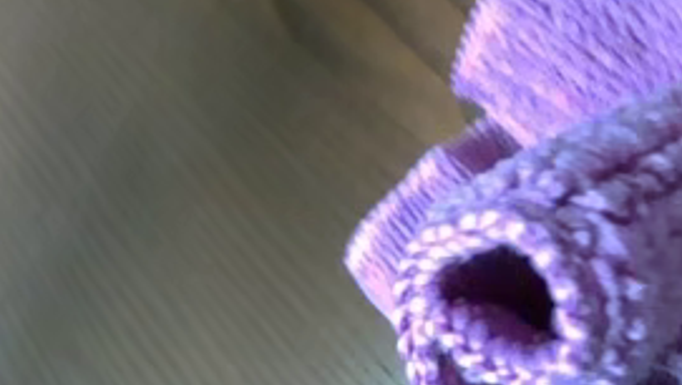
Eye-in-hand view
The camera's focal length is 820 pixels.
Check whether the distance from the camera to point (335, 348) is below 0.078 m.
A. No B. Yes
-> A
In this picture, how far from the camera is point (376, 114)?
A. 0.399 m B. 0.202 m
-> B
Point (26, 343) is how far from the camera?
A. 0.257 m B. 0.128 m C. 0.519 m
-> A
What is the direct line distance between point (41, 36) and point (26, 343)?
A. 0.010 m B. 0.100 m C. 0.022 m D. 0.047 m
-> B
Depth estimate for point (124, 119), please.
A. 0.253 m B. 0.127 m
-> A
